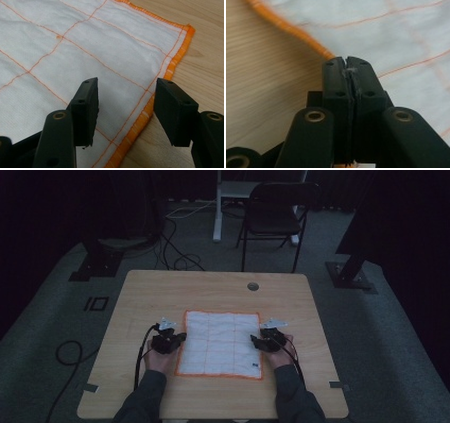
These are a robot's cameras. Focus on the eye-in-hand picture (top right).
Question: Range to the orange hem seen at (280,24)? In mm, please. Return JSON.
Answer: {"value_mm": 151}

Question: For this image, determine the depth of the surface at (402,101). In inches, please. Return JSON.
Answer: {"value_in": 5.8}

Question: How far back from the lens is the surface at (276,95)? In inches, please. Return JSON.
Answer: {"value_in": 5.2}

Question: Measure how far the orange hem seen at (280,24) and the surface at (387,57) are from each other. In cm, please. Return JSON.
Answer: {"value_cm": 7.3}

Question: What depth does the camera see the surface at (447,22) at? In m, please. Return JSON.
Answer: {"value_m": 0.190}

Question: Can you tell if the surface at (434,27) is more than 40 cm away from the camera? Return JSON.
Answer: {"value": false}

